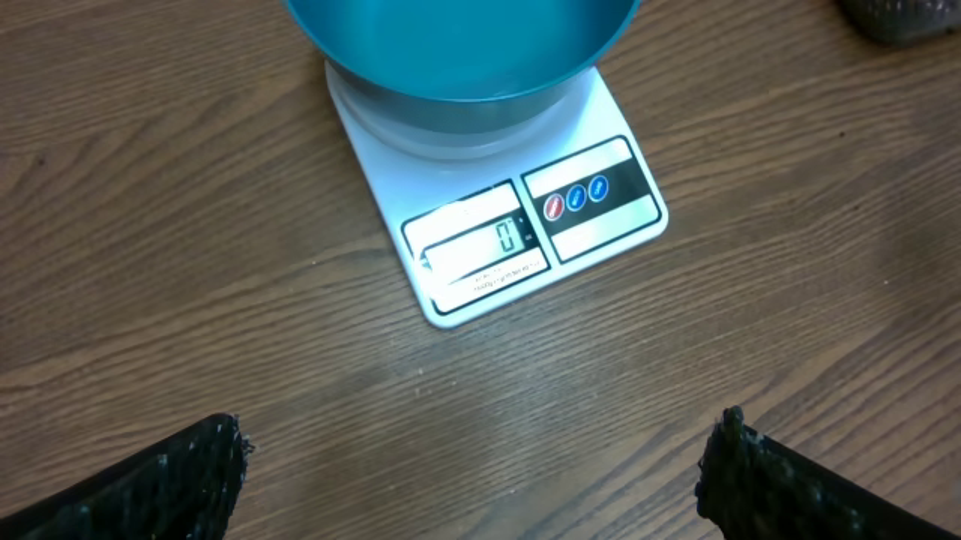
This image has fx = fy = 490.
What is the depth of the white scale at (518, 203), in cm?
28.6
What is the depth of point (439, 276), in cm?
26.4
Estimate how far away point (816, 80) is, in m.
0.325
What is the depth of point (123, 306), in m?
0.269
